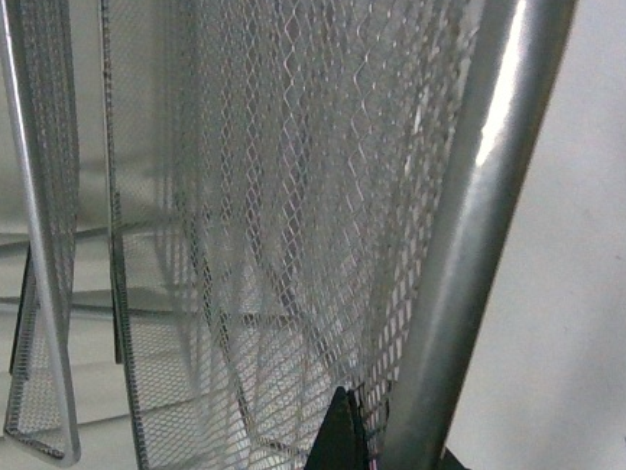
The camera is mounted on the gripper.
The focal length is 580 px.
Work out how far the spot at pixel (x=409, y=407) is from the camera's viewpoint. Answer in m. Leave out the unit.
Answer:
0.07
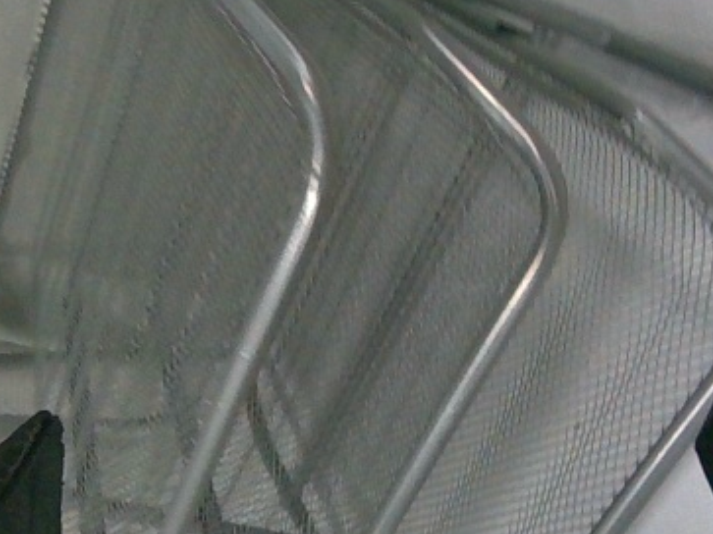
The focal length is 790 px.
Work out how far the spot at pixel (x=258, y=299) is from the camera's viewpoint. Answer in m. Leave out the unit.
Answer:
0.16
